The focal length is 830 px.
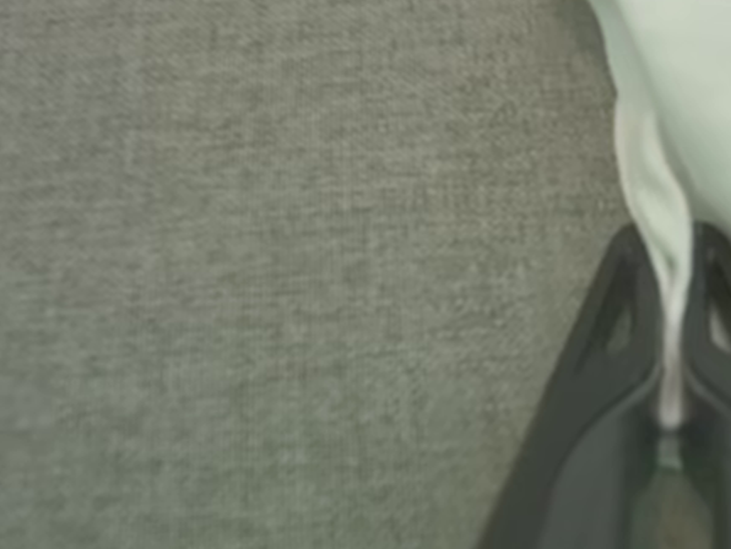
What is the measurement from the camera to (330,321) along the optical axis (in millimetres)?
105

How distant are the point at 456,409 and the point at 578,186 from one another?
3.1 cm

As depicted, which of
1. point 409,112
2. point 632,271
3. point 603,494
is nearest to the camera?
point 603,494

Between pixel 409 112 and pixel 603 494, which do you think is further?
pixel 409 112

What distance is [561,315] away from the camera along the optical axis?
0.097 meters

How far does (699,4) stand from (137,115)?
0.076m

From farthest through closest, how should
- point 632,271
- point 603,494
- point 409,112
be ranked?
point 409,112
point 632,271
point 603,494

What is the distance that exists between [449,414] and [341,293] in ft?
0.066

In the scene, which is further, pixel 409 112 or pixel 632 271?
pixel 409 112

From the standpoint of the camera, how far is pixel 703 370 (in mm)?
75

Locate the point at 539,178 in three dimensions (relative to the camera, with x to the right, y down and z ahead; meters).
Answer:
(0.021, -0.012, 0.104)

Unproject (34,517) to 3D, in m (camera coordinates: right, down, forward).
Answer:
(-0.034, 0.026, 0.107)

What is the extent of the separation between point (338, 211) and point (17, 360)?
1.57 inches

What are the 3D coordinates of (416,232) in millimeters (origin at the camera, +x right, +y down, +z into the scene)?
(6, -5, 106)

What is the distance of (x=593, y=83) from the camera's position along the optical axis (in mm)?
107

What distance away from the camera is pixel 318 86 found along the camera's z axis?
117 millimetres

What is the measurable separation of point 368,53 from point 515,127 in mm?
24

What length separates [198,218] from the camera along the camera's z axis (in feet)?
0.374

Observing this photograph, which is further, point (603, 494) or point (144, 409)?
point (144, 409)

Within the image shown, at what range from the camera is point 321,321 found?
0.346ft

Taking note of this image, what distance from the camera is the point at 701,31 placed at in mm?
80

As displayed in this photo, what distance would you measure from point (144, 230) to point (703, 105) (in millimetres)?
71

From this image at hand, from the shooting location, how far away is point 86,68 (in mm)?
127
